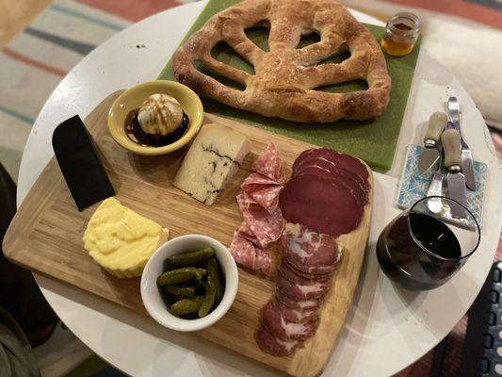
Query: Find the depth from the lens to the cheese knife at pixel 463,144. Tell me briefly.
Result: It's about 31.6 inches away.
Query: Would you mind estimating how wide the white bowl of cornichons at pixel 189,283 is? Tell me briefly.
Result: I'd estimate 4.1 inches.
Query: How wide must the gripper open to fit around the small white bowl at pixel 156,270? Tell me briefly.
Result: 4.1 inches, roughly.
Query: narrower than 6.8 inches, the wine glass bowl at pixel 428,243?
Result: yes
